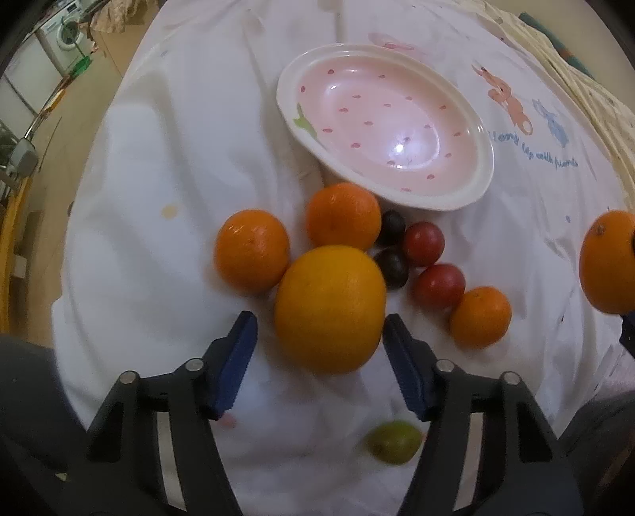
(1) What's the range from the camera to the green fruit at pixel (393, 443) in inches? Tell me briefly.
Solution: The distance from the camera to the green fruit at pixel (393, 443) is 4 inches.
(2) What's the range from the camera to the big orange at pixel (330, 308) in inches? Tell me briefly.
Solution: The distance from the camera to the big orange at pixel (330, 308) is 4 inches.
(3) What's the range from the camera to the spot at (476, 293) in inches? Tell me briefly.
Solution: The distance from the camera to the spot at (476, 293) is 5 inches.
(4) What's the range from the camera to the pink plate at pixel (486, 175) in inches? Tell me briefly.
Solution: The distance from the camera to the pink plate at pixel (486, 175) is 6 inches.
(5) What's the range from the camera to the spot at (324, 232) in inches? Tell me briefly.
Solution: The distance from the camera to the spot at (324, 232) is 5 inches.
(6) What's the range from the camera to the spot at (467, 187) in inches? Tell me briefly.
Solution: The distance from the camera to the spot at (467, 187) is 6 inches.
